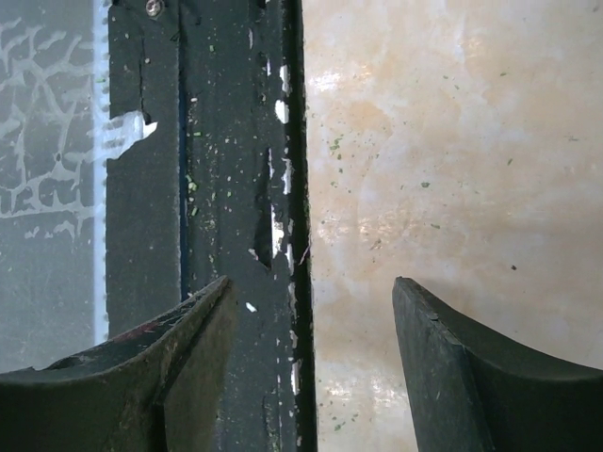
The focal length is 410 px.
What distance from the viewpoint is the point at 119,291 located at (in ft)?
0.746

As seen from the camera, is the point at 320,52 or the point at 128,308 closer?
the point at 320,52

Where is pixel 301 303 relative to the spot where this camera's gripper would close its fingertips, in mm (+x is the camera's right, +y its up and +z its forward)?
(-5, -14, 39)

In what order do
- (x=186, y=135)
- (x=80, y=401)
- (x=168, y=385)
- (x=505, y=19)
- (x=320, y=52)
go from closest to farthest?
(x=80, y=401)
(x=168, y=385)
(x=505, y=19)
(x=320, y=52)
(x=186, y=135)

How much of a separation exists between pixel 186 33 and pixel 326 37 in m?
0.081

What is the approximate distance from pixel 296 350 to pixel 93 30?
0.722 feet

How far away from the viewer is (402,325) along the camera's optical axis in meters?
0.134

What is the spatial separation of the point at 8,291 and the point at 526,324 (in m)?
0.297

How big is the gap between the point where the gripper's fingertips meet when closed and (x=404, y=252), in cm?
4.3

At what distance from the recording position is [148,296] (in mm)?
218

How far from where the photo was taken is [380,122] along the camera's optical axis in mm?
175

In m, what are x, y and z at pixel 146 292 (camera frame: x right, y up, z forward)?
(-0.081, -0.035, 0.219)

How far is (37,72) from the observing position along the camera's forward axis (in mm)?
268

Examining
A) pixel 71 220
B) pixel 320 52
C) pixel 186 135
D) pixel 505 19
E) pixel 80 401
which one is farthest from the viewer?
pixel 71 220

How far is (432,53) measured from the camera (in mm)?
166

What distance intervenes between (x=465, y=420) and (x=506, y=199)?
0.329 ft

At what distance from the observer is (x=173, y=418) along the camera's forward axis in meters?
0.088

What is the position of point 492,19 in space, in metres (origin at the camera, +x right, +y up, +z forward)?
(0.076, 0.082, 0.157)

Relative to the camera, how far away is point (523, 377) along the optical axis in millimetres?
58

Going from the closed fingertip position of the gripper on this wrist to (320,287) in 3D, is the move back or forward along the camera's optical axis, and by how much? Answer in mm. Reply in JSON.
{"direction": "forward", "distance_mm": 35}

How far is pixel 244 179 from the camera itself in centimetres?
20.1

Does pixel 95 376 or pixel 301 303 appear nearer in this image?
pixel 95 376

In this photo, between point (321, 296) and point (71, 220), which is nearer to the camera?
point (321, 296)

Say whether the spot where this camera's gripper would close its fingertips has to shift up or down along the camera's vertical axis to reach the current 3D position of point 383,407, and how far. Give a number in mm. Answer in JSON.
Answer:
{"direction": "down", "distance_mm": 55}

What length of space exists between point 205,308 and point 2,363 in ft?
0.774

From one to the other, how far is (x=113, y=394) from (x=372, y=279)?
0.408 ft

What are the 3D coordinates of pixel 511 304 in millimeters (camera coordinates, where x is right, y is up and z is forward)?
(79, -30, 149)
